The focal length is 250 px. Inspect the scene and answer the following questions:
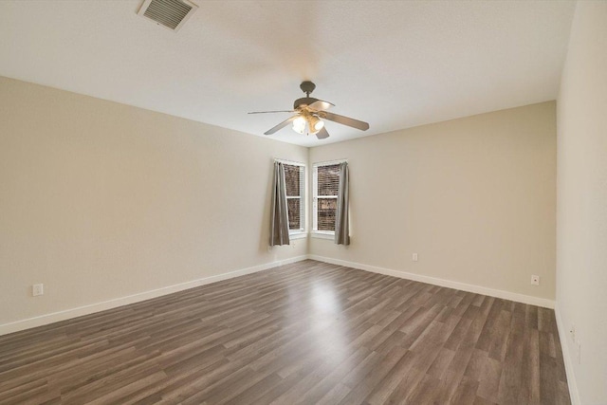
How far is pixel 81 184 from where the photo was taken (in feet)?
9.87

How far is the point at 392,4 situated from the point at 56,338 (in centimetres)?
406

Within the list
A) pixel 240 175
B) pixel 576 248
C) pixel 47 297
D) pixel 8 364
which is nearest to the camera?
pixel 576 248

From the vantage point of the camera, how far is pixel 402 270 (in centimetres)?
440

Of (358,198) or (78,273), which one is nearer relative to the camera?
(78,273)

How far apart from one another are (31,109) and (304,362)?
3.76m

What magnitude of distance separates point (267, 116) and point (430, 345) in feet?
11.0

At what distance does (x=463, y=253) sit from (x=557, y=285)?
3.35 ft

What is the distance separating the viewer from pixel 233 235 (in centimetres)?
450

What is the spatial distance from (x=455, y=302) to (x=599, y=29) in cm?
307

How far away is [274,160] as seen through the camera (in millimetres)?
5066

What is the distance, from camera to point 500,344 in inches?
91.6

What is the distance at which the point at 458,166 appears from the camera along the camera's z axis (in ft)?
12.4

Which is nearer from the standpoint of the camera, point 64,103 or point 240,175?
point 64,103

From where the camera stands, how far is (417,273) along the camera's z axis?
422cm

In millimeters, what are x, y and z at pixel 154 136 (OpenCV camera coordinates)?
(-2102, -934, 3566)

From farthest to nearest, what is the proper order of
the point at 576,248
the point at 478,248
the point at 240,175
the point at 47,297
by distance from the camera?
the point at 240,175, the point at 478,248, the point at 47,297, the point at 576,248

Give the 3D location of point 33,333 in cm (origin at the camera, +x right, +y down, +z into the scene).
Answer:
(-276, 134, 259)

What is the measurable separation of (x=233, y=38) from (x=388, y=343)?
9.59 ft

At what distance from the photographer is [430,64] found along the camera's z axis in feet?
7.63

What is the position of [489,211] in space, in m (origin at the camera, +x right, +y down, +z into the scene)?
(2.59, 0.12, 3.52)

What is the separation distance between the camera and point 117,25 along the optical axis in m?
1.82
